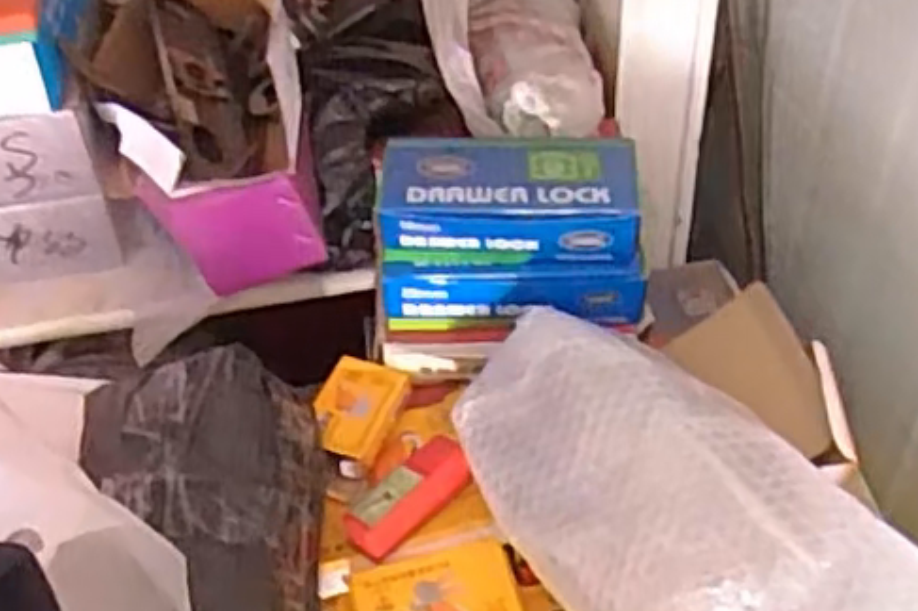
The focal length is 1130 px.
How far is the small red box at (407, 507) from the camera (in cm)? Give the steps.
Endpoints: (351, 545), (462, 451)
Real size: about 9.4 cm
Size in pixels = sqrt((462 - 351)^2 + (545 - 451)^2) = 145 px
Depth = focal length * real size / size in pixels = 1130 * 9.4 / 145 = 73.3 cm
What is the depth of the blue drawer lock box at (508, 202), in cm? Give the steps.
Endpoints: (376, 202), (639, 202)
Real size: about 18.1 cm
Size in pixels = 639 - 376 = 263 px
Depth = focal length * real size / size in pixels = 1130 * 18.1 / 263 = 77.8 cm
